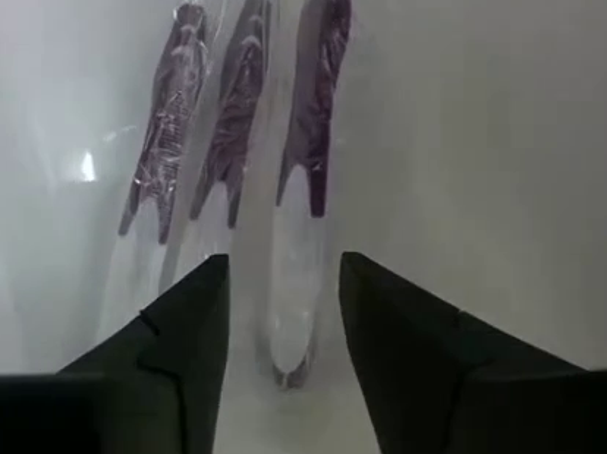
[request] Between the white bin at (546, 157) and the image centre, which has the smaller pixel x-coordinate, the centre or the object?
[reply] the centre
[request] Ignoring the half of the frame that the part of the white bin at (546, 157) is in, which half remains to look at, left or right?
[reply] left
